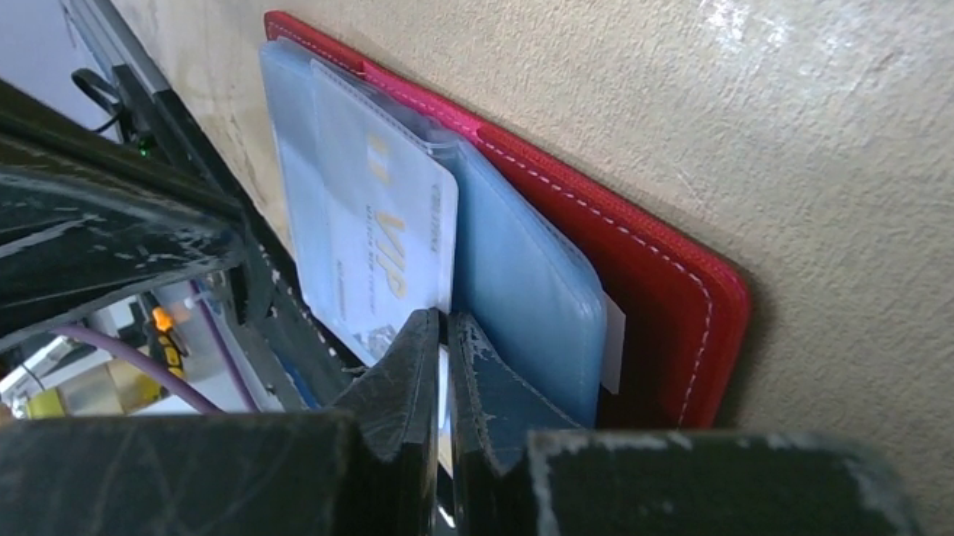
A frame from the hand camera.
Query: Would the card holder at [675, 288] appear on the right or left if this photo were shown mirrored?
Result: left
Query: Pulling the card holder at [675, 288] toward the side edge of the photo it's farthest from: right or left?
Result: left
